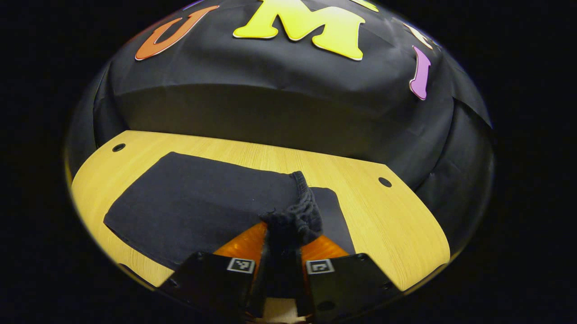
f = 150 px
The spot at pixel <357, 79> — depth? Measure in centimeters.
I'd say 29.1 cm.
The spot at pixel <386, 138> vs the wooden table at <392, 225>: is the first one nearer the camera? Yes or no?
No.
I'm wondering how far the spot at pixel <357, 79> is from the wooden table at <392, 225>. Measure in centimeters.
About 42.3 cm.
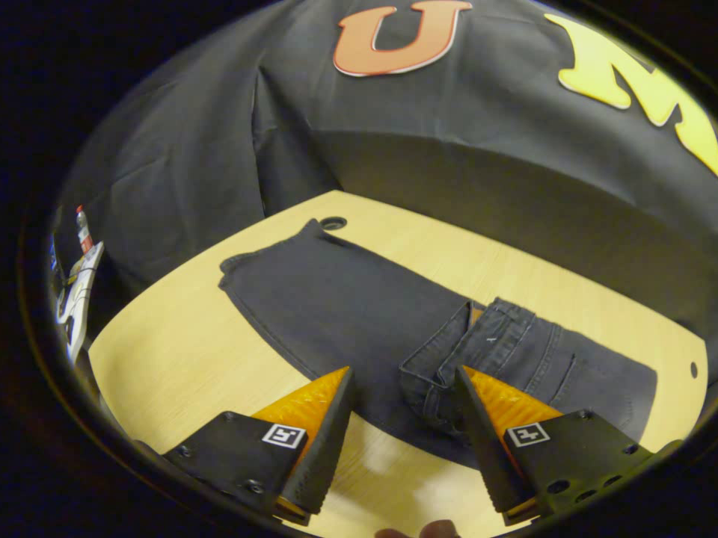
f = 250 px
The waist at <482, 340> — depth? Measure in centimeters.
I'd say 19.1 cm.
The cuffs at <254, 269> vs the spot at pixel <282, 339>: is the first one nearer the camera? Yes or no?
No.
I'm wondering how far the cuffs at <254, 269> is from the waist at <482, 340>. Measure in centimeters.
About 29.8 cm.
